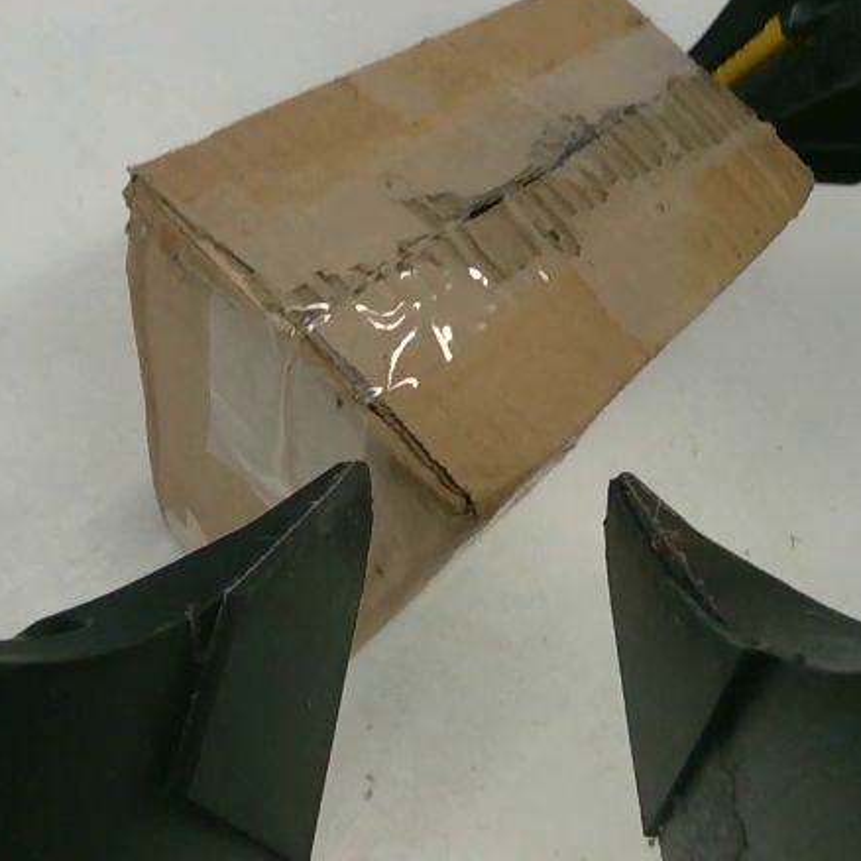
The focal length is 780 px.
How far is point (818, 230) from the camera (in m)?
0.616
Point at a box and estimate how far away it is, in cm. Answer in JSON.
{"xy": [417, 266], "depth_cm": 17.0}
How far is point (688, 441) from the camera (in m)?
0.474
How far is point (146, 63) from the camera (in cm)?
40.7
